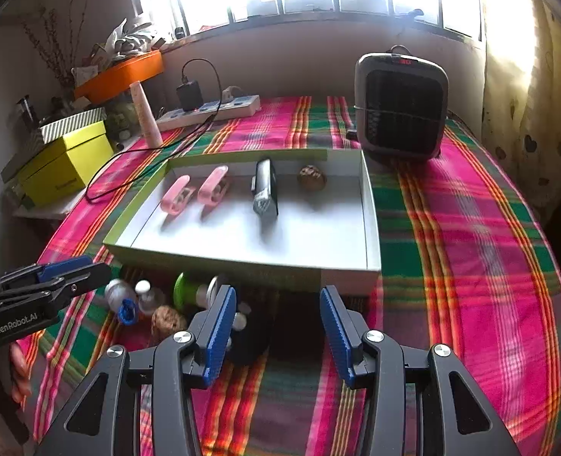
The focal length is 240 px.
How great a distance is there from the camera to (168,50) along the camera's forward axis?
19.30 inches

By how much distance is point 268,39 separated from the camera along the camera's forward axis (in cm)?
45.6

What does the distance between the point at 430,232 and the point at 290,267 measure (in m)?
0.142

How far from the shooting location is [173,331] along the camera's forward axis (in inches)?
5.36

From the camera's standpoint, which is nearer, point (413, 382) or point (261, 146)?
point (413, 382)

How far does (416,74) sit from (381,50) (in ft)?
1.192

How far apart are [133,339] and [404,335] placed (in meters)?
0.210

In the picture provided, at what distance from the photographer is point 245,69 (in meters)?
0.525

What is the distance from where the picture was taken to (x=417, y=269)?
166 millimetres

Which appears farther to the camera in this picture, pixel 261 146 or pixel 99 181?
pixel 99 181

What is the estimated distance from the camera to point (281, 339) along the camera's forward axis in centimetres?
14.6

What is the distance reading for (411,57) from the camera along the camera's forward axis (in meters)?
0.186

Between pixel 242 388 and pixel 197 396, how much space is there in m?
0.033

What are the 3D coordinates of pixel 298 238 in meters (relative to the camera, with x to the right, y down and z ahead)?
(0.015, 0.009, 0.203)

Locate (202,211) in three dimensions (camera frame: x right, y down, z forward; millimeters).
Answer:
(-84, -18, 244)

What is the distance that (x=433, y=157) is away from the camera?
24.9 centimetres

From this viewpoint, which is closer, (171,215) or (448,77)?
(171,215)

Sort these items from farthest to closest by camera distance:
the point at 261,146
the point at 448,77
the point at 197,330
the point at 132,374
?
the point at 448,77
the point at 261,146
the point at 197,330
the point at 132,374

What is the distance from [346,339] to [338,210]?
157mm

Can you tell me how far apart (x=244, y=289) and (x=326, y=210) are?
0.350 ft

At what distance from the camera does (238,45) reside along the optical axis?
1.563ft

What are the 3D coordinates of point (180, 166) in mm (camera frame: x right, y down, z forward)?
(-130, -81, 281)

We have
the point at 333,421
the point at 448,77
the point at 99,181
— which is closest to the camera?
the point at 333,421
